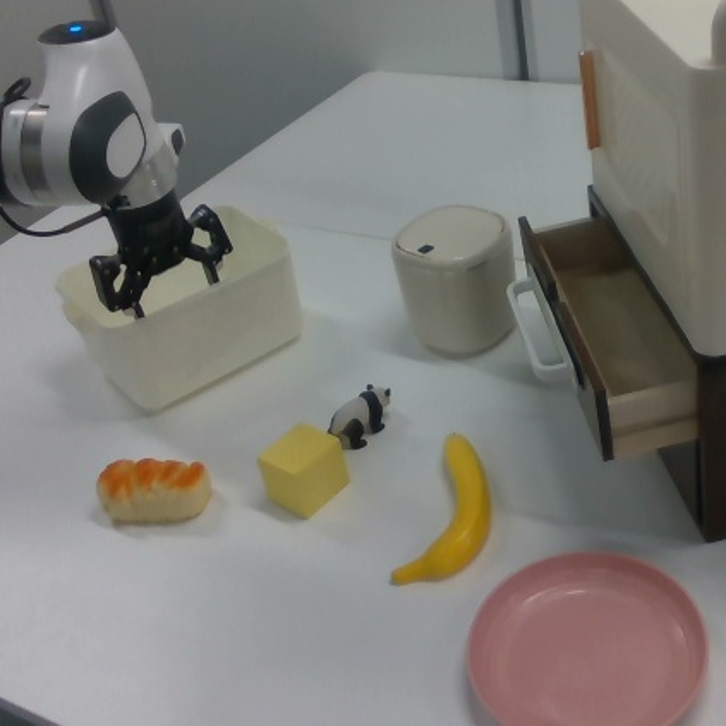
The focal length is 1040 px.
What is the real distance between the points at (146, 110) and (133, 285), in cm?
21.1
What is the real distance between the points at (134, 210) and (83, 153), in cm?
16.4
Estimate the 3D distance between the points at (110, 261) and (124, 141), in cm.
19.7
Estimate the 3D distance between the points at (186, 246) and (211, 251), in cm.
4.3
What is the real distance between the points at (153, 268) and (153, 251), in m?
0.02
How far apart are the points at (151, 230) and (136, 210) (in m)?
0.03
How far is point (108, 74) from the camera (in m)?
0.96
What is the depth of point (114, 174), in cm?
94.2
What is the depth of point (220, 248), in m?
1.19
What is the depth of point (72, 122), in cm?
91.1
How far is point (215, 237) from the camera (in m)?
1.17
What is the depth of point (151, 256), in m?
1.12
